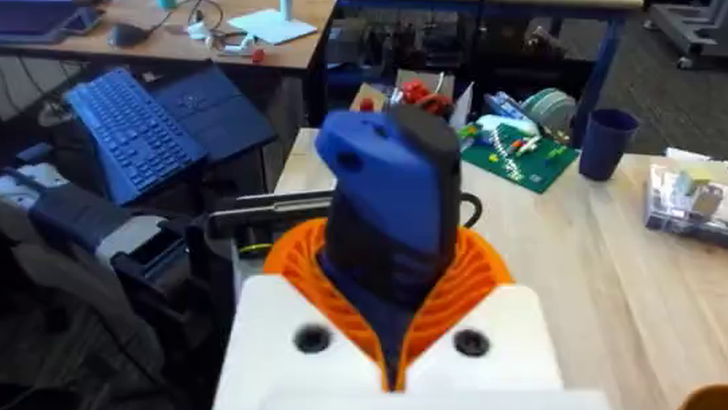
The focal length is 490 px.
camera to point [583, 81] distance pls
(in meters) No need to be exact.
Roughly 2.08 m
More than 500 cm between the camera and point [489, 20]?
No
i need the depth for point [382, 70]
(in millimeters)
Roughly 2698 mm
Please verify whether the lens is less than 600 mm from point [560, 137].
No
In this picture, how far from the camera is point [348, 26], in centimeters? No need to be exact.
Roughly 277 cm
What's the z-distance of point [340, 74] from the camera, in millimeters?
Roughly 2717 mm
